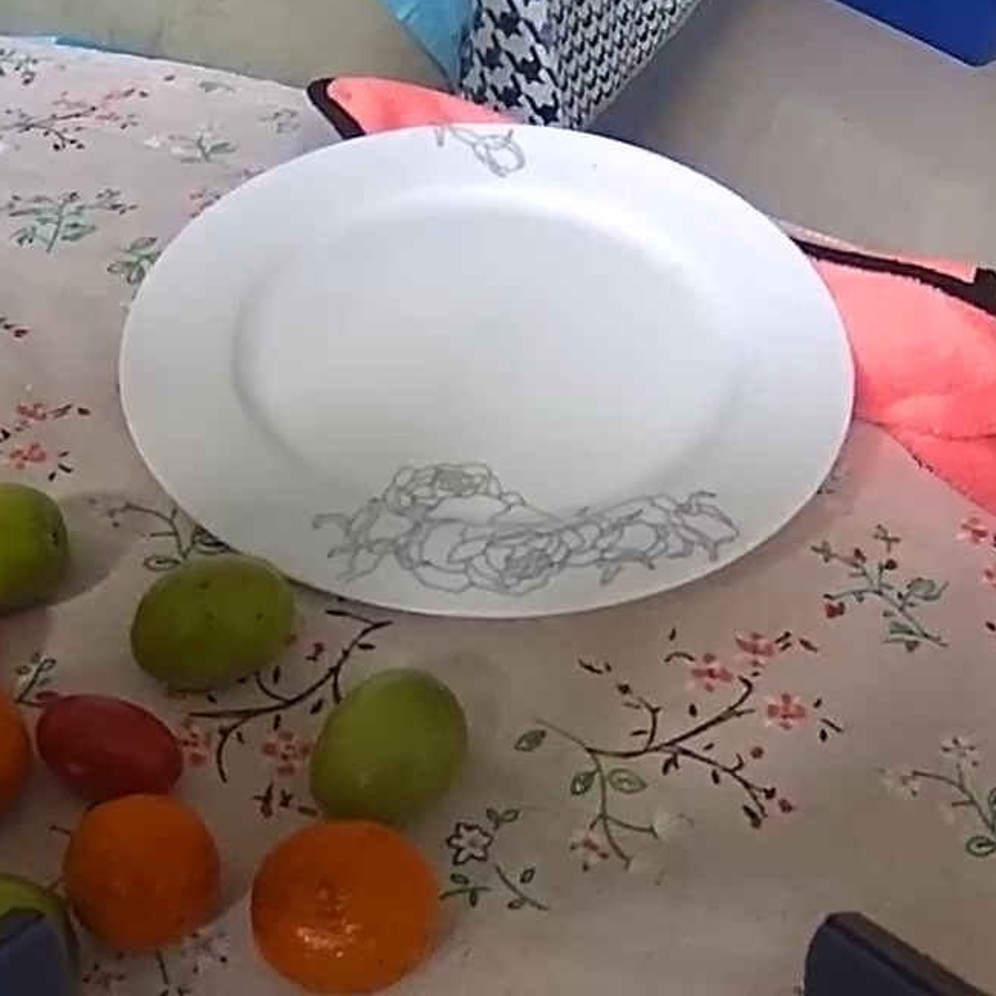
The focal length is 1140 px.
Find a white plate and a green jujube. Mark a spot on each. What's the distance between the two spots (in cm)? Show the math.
White plate: at (299, 239), depth ≈ 33.9 cm
Green jujube: at (210, 621), depth ≈ 23.5 cm
Gap in the image plane ≈ 12.3 cm
Depth gap = 33.9 - 23.5 = 10.4 cm
Straight-line distance = √(gap in the image plane² + depth gap²) = √(12.3² + 10.4²) = 16.1 cm
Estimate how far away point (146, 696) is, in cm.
24.6
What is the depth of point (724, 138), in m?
1.130
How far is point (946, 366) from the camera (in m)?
0.307
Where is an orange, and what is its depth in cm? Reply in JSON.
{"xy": [345, 904], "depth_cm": 19.5}
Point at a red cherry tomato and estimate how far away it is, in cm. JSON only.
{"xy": [110, 744], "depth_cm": 22.1}
